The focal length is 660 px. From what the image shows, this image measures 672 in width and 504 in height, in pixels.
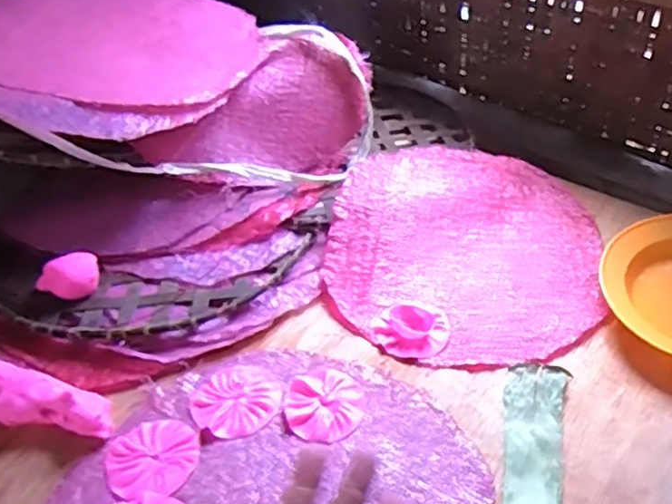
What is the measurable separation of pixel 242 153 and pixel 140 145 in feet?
0.411

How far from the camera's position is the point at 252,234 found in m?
0.799

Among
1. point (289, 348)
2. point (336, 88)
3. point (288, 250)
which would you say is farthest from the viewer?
point (336, 88)

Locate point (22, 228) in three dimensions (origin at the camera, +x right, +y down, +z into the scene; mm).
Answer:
(-351, -26, 836)

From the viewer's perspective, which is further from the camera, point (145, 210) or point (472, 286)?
point (145, 210)

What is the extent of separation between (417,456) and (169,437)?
22.8 centimetres

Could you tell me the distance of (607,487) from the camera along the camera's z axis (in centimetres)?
53.8

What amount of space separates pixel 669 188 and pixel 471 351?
18.79 inches

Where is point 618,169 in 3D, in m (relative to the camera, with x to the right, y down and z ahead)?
(0.436, -0.129, 0.960)

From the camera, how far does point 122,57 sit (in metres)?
0.876

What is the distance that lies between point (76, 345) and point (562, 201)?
0.580 m

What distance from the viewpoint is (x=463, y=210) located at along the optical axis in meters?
0.810

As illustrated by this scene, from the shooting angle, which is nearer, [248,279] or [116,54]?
[248,279]

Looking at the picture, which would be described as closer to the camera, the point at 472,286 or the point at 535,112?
the point at 472,286

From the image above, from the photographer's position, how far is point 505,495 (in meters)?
0.548

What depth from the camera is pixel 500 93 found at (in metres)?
1.075

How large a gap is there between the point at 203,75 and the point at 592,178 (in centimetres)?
59.3

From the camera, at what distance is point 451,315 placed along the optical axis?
2.311 feet

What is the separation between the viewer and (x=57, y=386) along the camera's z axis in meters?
0.644

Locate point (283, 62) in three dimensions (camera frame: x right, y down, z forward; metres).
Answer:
(-0.062, -0.240, 0.863)

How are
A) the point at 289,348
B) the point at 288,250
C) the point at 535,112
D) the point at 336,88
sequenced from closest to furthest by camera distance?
the point at 289,348 → the point at 288,250 → the point at 336,88 → the point at 535,112

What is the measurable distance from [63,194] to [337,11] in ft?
1.819

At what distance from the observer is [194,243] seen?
80.6 cm
